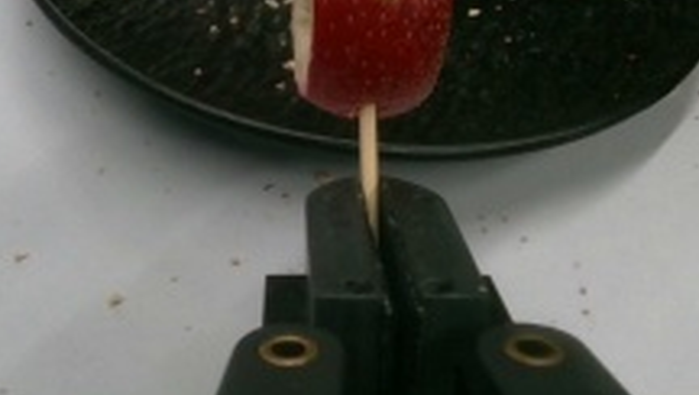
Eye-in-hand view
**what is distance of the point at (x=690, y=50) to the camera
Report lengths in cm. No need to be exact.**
18 cm.

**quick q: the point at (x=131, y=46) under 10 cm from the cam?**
No.

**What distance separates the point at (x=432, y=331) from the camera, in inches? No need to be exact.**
3 in.

